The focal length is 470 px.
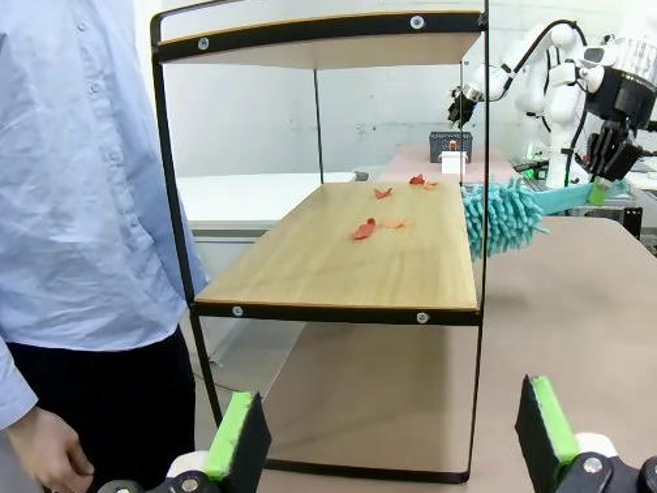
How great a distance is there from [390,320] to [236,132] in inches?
92.80

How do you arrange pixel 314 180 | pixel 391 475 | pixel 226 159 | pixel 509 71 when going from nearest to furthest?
pixel 391 475 < pixel 314 180 < pixel 509 71 < pixel 226 159

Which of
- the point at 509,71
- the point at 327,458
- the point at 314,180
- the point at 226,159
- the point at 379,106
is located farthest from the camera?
the point at 379,106

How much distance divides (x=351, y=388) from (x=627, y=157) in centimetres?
43.6

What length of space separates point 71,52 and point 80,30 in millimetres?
43

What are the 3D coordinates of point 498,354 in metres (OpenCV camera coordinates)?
(0.197, 0.125, 0.514)

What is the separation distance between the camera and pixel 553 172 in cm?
185.3

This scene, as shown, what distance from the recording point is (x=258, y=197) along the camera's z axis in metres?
1.360

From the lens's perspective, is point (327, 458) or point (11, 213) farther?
point (11, 213)

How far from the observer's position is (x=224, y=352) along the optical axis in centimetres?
221.1

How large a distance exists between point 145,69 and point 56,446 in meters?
1.770

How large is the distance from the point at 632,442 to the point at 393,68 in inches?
133.35

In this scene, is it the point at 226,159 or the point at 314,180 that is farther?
the point at 226,159

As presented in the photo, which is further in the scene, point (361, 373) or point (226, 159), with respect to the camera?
point (226, 159)

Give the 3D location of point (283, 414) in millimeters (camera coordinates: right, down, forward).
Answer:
(-46, 166, 449)

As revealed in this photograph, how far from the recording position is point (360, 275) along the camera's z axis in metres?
0.356

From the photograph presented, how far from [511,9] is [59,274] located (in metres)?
3.518

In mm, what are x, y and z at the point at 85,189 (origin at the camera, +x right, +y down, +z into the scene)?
(-284, -67, 500)

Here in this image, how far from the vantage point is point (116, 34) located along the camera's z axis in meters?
0.562

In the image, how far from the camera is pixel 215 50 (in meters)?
0.269

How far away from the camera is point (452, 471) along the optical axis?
0.354 meters

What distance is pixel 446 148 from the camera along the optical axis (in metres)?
2.161

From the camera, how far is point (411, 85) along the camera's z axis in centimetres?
338.2
